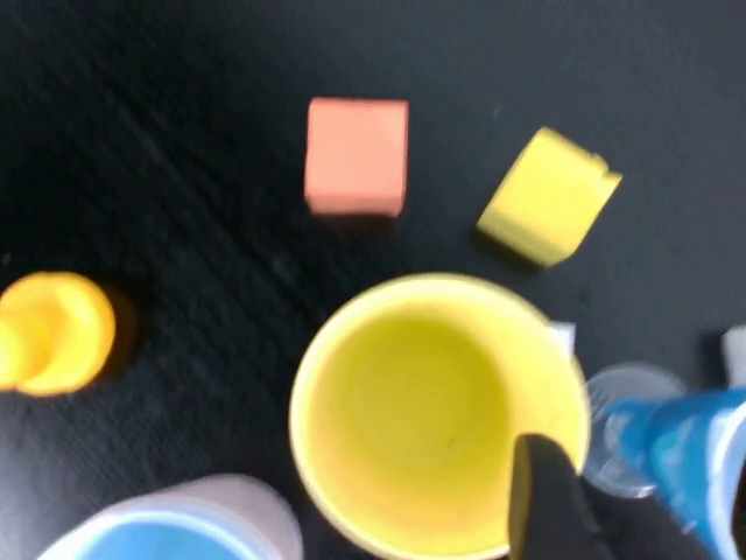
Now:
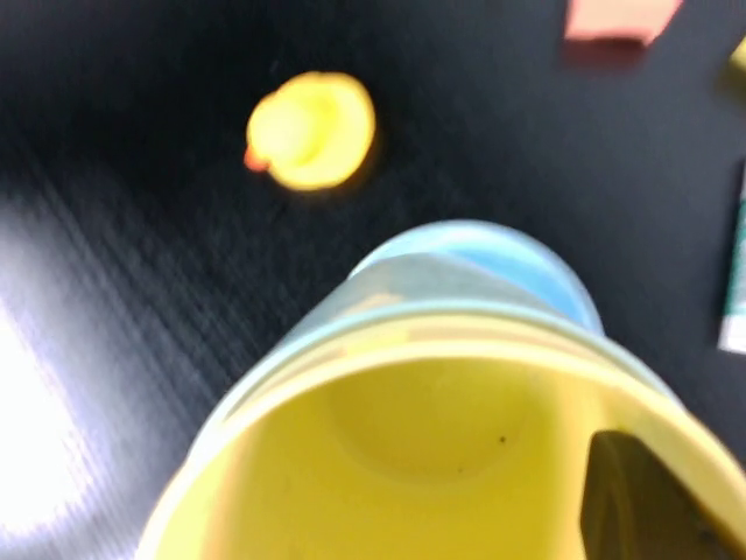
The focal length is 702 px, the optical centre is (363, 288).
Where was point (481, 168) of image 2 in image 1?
[239, 352]
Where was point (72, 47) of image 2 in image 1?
out of view
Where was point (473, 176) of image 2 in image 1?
[231, 361]
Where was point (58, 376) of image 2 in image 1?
out of view
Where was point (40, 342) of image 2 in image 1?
out of view
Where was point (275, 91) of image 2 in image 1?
[9, 284]
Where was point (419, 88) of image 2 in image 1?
[166, 270]
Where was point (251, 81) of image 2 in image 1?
out of view
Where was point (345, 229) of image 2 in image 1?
[97, 429]
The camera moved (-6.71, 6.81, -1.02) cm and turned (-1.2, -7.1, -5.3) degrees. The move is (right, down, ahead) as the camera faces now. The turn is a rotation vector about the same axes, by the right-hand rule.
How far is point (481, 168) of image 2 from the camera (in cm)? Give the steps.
Same point in image 1: (239, 352)
Lens distortion: small
Without the rotation = (239, 352) rotated by (1.2, 7.1, 5.3) degrees = (323, 329)
Disparity in y = 329 − 168 = 161 px
Pixels from centre = 329 − 288 = 41 px
Depth = (focal length × move down − pixels from centre × move ahead) ÷ disparity = (702 × 6.81 − 41 × (-1.02)) ÷ 161 = (4780.62 − (-41.82)) ÷ 161 = 4822.44 ÷ 161 = 30.0 cm
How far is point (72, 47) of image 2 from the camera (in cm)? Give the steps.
Same point in image 1: out of view, so can't triangulate
Depth ≈ 32.9 cm
